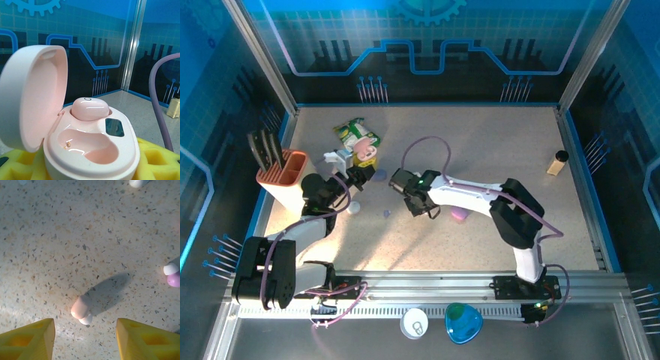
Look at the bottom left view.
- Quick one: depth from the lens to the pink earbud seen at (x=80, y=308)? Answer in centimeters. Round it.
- Approximately 13 cm
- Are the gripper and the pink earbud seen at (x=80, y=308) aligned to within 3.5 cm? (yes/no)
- Yes
